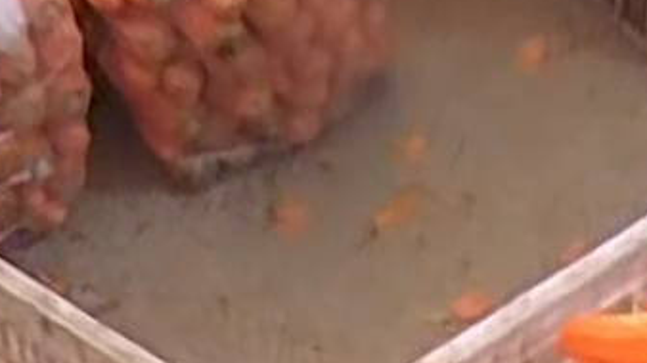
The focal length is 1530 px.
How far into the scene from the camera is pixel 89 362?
3.042ft

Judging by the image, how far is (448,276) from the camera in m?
1.359

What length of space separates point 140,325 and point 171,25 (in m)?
0.280

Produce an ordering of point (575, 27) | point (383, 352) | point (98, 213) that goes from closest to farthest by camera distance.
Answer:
point (383, 352) → point (98, 213) → point (575, 27)

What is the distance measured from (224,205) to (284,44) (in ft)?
0.520

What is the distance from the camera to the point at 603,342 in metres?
0.901

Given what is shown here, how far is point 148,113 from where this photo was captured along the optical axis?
1450 millimetres

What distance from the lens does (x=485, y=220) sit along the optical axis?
1425mm

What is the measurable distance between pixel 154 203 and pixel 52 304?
1.640 feet

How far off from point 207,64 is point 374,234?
22.0 cm

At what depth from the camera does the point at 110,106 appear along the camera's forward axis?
58.32 inches

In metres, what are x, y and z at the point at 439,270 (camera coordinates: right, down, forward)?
(0.101, 0.078, 1.357)

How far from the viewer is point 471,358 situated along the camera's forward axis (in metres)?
0.882

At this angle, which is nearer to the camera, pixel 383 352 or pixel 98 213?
pixel 383 352

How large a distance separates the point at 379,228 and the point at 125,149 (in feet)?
0.868

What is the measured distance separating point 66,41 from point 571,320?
1.963 feet

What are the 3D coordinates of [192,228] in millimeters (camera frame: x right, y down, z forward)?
(-118, 42, 1369)

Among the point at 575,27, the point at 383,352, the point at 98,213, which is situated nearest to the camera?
the point at 383,352

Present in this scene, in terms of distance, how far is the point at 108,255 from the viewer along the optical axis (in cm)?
139.9

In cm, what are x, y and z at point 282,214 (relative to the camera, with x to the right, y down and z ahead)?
(-3.8, 3.1, 141.8)

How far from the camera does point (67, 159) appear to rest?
4.533ft
